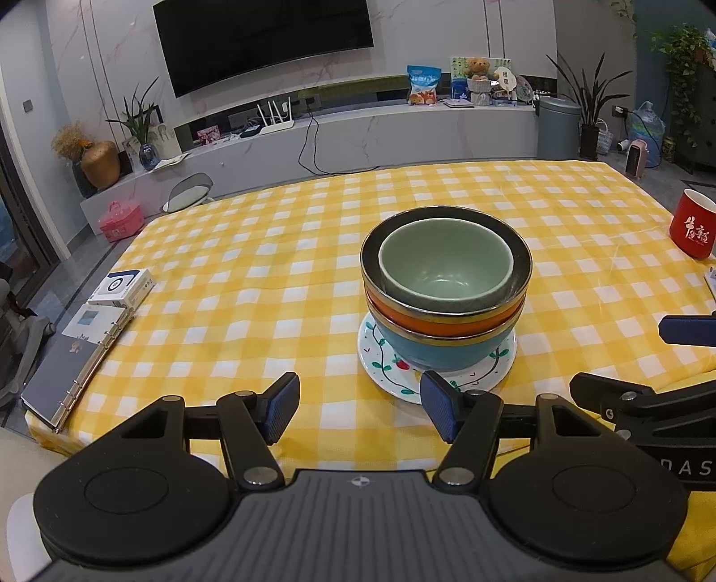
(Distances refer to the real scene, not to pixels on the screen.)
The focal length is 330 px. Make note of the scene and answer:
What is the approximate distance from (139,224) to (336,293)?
192.1 centimetres

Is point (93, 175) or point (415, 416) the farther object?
point (93, 175)

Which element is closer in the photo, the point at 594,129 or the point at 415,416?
the point at 415,416

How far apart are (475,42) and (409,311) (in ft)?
6.475

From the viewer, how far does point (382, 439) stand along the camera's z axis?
240mm

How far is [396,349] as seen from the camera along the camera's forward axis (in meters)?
0.238

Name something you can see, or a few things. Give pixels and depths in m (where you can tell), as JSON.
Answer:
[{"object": "binder", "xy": [72, 366]}, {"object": "orange bowl", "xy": [442, 320], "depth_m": 0.190}, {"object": "blue bowl", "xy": [442, 352], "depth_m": 0.211}, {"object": "floral plate", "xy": [389, 381], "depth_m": 0.260}, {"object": "pale green bowl", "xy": [445, 264], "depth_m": 0.252}]

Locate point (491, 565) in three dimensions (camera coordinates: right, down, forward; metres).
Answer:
(0.020, 0.040, 0.036)

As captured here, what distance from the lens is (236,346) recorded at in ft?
1.101

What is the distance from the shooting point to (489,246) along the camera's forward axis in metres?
0.233

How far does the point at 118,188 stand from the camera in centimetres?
167.0

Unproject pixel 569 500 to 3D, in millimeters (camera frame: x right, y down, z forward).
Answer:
(40, 38, 45)

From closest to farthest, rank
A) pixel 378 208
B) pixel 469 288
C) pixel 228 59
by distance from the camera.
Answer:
pixel 469 288 < pixel 378 208 < pixel 228 59

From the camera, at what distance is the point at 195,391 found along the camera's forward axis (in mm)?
296

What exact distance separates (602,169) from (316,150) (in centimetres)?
139.3

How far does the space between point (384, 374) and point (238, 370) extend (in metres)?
0.147

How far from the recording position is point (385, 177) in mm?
606

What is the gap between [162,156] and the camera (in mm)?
1702
